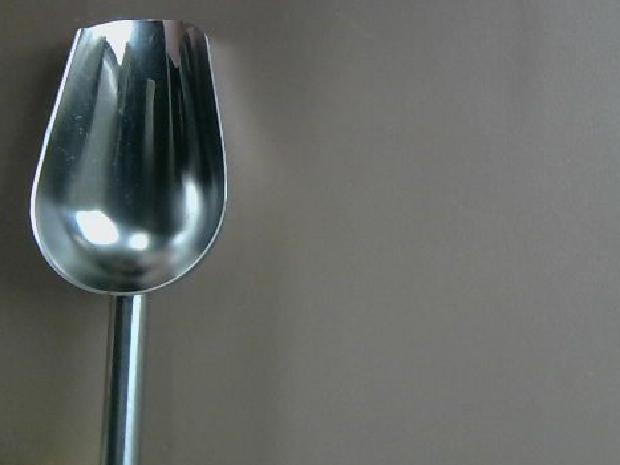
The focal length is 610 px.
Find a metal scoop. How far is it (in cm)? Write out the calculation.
Position in the image: (128, 199)
Opposite edges: (34, 230), (191, 268)
Size in pixels = sqrt((191 - 34)**2 + (268 - 230)**2) = 162 px
Actual size ~ 8.0 cm
Depth = focal length * actual size / size in pixels = 610 * 8.0 / 162 = 30.1 cm
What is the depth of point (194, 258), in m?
0.308
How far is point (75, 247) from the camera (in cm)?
30.9
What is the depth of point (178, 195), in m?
0.322
